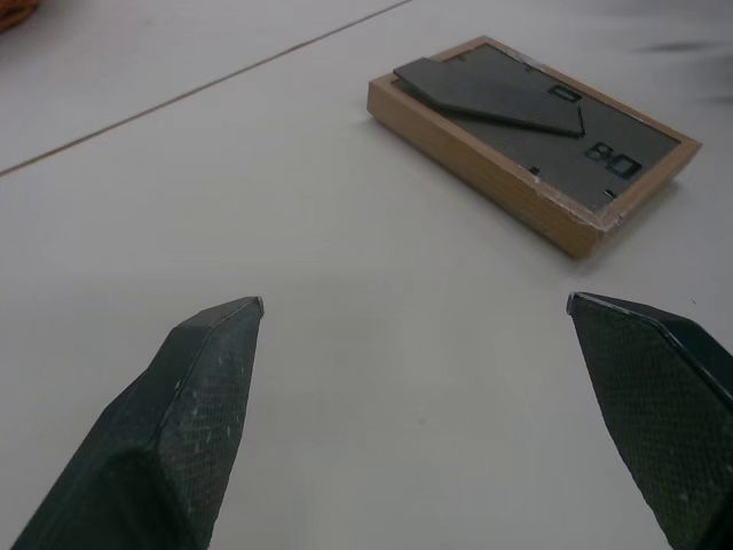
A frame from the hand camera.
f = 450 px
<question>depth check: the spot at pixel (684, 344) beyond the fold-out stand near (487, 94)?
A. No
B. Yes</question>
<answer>A. No</answer>
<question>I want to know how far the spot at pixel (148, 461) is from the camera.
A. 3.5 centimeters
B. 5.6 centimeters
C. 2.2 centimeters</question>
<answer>B. 5.6 centimeters</answer>
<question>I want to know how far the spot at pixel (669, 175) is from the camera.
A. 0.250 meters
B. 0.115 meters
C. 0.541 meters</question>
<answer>A. 0.250 meters</answer>
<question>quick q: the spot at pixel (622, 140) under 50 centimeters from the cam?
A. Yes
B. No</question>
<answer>A. Yes</answer>
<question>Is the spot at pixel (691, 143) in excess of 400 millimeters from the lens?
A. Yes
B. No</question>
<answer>B. No</answer>
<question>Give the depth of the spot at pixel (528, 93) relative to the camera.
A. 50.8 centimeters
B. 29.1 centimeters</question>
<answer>B. 29.1 centimeters</answer>
